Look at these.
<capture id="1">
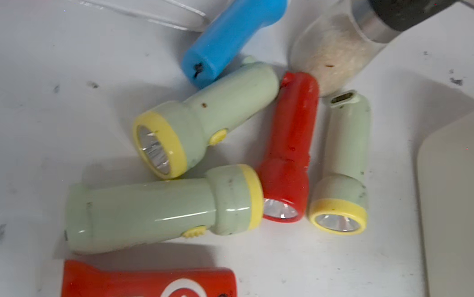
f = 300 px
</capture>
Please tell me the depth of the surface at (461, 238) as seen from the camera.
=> 275 mm
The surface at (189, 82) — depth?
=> 258 mm
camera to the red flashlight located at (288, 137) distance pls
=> 242 mm
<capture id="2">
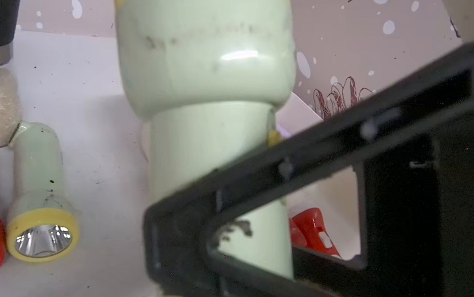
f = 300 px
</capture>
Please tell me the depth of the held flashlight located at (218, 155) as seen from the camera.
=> 62 mm
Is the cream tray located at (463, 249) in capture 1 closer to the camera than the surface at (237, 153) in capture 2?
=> no
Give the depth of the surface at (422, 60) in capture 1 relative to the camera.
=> 418 mm
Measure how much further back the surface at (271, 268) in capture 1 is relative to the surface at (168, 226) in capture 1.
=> 56 mm
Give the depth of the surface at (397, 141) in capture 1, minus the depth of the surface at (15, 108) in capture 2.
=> 73 mm
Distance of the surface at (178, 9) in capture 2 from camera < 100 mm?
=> yes
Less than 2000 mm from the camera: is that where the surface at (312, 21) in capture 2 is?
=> yes
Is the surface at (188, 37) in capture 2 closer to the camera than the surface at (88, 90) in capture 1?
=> yes
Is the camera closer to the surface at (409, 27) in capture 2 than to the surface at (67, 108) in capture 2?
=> no
